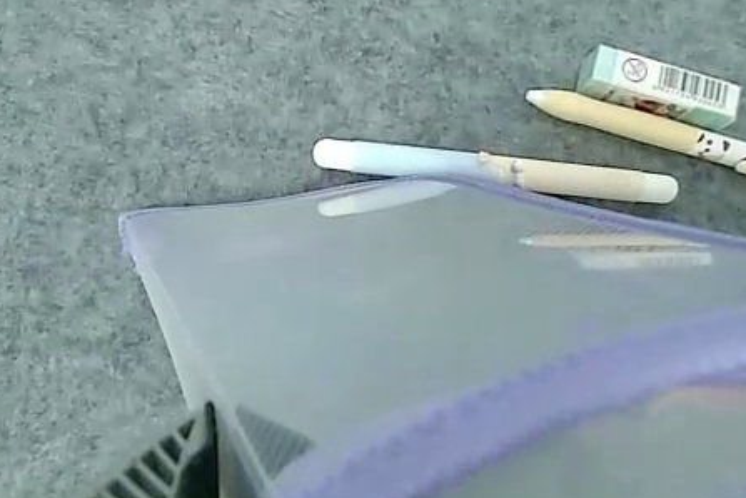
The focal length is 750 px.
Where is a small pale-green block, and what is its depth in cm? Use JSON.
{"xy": [660, 87], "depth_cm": 29.1}
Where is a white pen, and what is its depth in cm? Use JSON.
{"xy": [493, 171], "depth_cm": 29.2}
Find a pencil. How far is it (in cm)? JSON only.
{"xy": [676, 144], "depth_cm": 29.9}
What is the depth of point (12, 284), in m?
0.275
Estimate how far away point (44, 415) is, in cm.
26.9
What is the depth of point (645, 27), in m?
0.314
